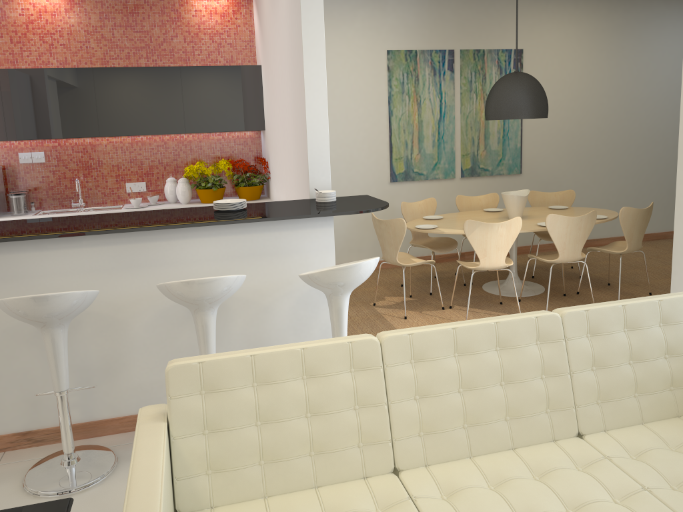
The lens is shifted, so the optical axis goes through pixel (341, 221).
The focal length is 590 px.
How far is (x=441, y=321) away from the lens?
16.9 ft

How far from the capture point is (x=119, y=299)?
3.33 m

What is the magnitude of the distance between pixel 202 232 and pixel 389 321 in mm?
2322

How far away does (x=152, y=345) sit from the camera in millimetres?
3414

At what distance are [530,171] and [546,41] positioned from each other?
1593 mm

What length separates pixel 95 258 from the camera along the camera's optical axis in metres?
3.27

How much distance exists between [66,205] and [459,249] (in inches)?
177

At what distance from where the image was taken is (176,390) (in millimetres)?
2036

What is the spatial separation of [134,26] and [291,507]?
532 centimetres

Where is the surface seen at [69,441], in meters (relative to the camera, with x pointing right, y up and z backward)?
(-1.39, -1.12, -3.01)

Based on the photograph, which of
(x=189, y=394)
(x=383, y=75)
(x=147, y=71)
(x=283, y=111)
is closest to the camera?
(x=189, y=394)

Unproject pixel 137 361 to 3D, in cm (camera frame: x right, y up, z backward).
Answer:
(-118, -81, -341)

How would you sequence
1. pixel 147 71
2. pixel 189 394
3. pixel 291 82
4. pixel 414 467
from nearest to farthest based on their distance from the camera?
pixel 189 394 < pixel 414 467 < pixel 291 82 < pixel 147 71

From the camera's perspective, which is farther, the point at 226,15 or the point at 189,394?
the point at 226,15

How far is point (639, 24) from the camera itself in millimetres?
7488

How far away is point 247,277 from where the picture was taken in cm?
350

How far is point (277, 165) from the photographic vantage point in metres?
5.53

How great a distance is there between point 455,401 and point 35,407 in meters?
2.41

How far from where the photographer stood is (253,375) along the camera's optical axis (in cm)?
211

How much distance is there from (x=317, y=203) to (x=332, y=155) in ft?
9.36

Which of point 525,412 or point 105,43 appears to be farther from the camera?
point 105,43

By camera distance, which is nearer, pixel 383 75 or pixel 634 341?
pixel 634 341

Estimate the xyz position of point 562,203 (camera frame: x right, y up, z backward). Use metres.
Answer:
(2.49, 0.20, -6.64)
